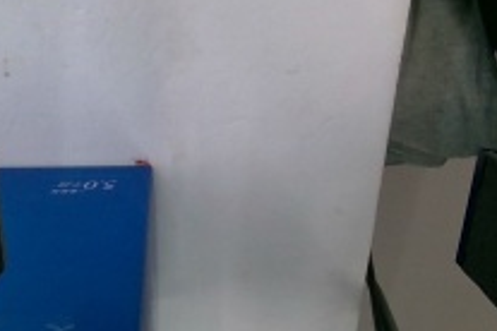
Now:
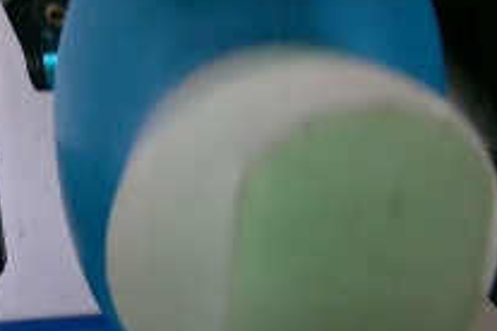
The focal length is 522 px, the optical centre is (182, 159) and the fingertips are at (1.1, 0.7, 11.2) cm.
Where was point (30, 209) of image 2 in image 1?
[16, 49]
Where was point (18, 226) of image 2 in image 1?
[3, 67]
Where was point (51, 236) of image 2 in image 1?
[39, 79]
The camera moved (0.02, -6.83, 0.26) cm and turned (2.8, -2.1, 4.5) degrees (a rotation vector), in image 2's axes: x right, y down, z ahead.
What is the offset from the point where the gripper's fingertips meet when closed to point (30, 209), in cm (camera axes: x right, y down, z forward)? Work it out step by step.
Same point in image 1: (16, 49)
Lens distortion: small
Without the rotation = (16, 49) rotated by (-2.8, 2.1, -4.5) degrees = (31, 89)
Shift in y = 89 - 209 = -120 px
Pixels from centre = 89 - 159 = -70 px
Depth = (focal length × move down - pixels from centre × move ahead) / shift = (522 × (-6.83) - (-70) × 0.26) / (-120) = (-3565.26 - (-18.2)) / (-120) = -3547.06 / (-120) = 29.6 cm
Right of the camera = (x - centre x) × depth / focal length = (30 - 182) × 29.6 / 522 = -8.6 cm
Down from the camera = (y - centre y) × depth / focal length = (209 - 159) × 29.6 / 522 = 2.8 cm
Offset = (right, down, depth) - fingertips = (-8.6, 2.8, 29.6) - (1.1, 0.7, 11.2) = (-9.7, 2.1, 18.4) cm
Between the fingers? no
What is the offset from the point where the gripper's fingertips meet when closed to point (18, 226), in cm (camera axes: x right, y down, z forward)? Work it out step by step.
Same point in image 1: (3, 67)
Lens distortion: small
Without the rotation = (3, 67) rotated by (-2.8, 2.1, -4.5) degrees = (20, 107)
Shift in y = 107 - 226 = -119 px
Pixels from centre = 107 - 159 = -52 px
Depth = (focal length × move down - pixels from centre × move ahead) / shift = (522 × (-6.83) - (-52) × 0.26) / (-119) = (-3565.26 - (-13.52)) / (-119) = -3551.74 / (-119) = 29.8 cm
Right of the camera = (x - centre x) × depth / focal length = (18 - 182) × 29.8 / 522 = -9.4 cm
Down from the camera = (y - centre y) × depth / focal length = (226 - 159) × 29.8 / 522 = 3.8 cm
Offset = (right, down, depth) - fingertips = (-9.4, 3.8, 29.8) - (1.1, 0.7, 11.2) = (-10.5, 3.1, 18.6) cm
Between the fingers? no
